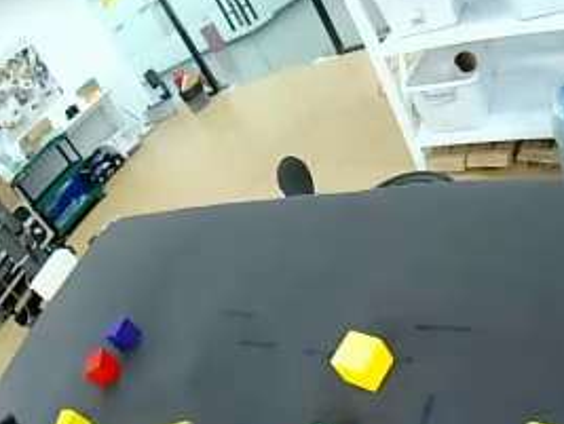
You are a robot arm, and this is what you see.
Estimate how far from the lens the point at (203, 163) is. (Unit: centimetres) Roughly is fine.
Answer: 324
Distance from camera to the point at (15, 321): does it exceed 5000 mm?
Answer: no
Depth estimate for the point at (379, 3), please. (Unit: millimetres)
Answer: 1365
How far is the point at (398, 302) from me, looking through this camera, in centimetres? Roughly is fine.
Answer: 36
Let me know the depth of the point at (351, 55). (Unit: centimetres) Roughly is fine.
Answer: 351
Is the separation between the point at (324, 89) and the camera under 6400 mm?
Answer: yes
